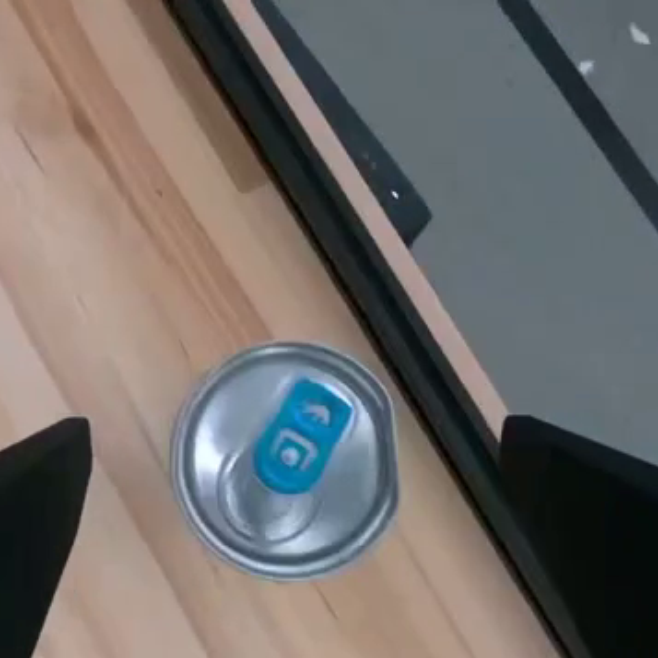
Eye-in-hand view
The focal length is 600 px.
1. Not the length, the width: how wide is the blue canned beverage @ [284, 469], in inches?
About 2.0 in.
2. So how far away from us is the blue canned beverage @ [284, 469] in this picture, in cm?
Estimated at 13.2 cm.
